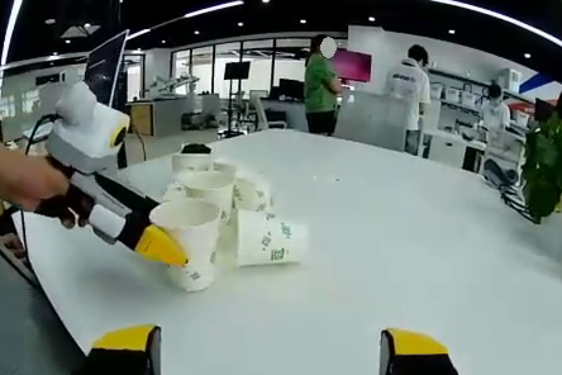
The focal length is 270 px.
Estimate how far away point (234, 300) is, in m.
0.261
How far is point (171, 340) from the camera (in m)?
0.205
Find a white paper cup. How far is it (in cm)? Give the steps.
Pixel: (181, 161)
Endpoints: (172, 163), (212, 163)
Size in pixels = 212 − 172 = 40 px
Actual size ≈ 6.8 cm
Distance = focal length × actual size ÷ size in pixels = 270 × 6.8 ÷ 40 = 45.9 cm
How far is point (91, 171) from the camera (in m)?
0.216
